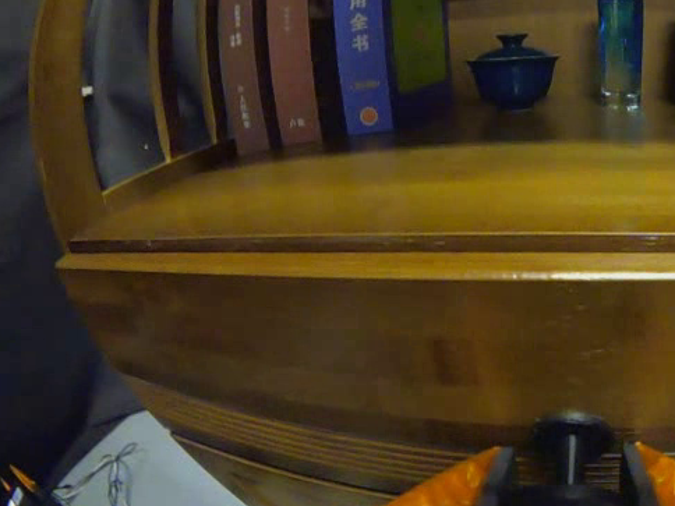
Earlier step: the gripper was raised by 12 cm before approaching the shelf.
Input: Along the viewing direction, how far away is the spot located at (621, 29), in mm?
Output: 279 millimeters or so.
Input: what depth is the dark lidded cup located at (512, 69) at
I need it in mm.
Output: The dark lidded cup located at (512, 69) sits about 319 millimeters away.
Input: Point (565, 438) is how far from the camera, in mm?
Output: I'd estimate 102 millimeters.
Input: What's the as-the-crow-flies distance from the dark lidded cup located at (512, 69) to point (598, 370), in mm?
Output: About 311 millimeters.
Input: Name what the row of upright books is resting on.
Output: A wooden shelf
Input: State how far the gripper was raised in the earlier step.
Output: The gripper was raised by 12 cm.
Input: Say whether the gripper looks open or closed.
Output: The gripper looks open, with its orange fingers apart.
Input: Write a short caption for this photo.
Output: Books and a lidded bowl on a wooden shelf
